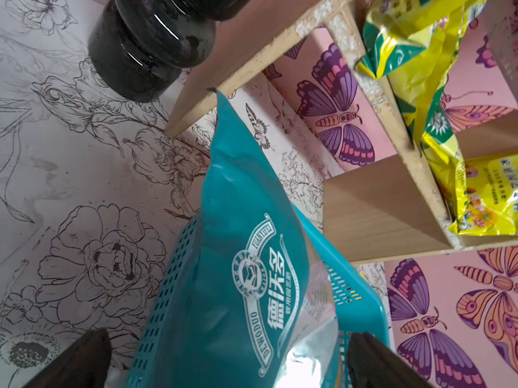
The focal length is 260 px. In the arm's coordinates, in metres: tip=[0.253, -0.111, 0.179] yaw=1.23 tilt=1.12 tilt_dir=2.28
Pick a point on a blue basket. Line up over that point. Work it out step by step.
Blue basket: at (360, 313)
Spot straight below the gripper: (72, 336)
Error right in the picture ≈ 0.327 m
Error up in the picture ≈ 0.020 m
Picture right, in the arm's axes = (cos(yaw), sin(yaw)) = (cos(1.23), sin(1.23)) = (0.334, 0.942)
Picture up, in the arm's axes = (-sin(yaw), cos(yaw)) = (-0.942, 0.334)
Move = error right * picture right + error up * picture up = 0.327 * (0.334, 0.942) + 0.020 * (-0.942, 0.334) = (0.090, 0.315) m
Goal = tip + move = (0.253, -0.111) + (0.090, 0.315) = (0.343, 0.204) m
Distance to move = sqrt(0.090^2 + 0.315^2) = 0.328 m
Lined up to begin with (within 0.02 m)? 0.328 >= 0.02, so no
